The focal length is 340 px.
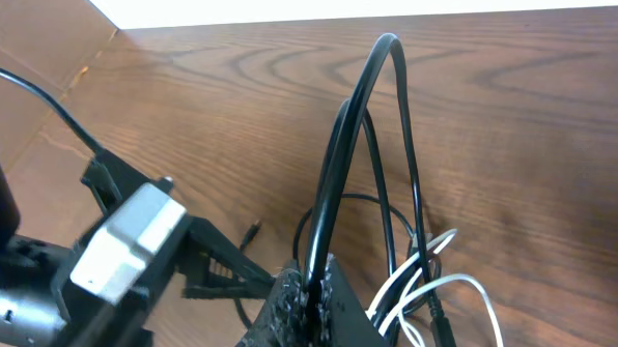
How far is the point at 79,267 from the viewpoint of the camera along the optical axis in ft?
0.48

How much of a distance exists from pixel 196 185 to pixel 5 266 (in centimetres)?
29.6

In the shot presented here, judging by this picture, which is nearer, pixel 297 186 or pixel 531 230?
pixel 531 230

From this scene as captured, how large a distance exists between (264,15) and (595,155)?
514 millimetres

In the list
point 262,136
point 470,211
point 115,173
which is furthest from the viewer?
point 262,136

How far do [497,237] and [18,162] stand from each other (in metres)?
0.95

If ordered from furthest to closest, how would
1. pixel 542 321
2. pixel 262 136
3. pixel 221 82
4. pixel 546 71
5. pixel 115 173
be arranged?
1. pixel 221 82
2. pixel 262 136
3. pixel 546 71
4. pixel 542 321
5. pixel 115 173

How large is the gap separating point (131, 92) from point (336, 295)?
74.6 centimetres

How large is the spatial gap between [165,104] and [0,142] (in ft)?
1.47

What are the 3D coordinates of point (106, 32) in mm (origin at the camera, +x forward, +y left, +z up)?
(861, 533, 371)

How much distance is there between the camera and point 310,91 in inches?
18.50

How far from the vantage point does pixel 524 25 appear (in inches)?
14.97

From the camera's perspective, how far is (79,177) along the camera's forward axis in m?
0.61

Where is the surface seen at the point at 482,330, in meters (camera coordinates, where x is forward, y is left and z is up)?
(0.267, -0.137, -0.124)

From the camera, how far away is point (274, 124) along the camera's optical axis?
0.47 m

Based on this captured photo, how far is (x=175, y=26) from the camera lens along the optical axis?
744 millimetres

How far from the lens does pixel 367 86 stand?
10.6 centimetres

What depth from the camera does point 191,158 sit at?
50.7 cm

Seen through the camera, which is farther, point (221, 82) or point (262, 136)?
point (221, 82)

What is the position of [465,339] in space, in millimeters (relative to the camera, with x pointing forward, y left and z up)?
(269, -124, -132)

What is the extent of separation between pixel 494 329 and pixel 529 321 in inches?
1.02

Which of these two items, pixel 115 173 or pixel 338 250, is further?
pixel 338 250

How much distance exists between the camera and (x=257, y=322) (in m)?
0.06
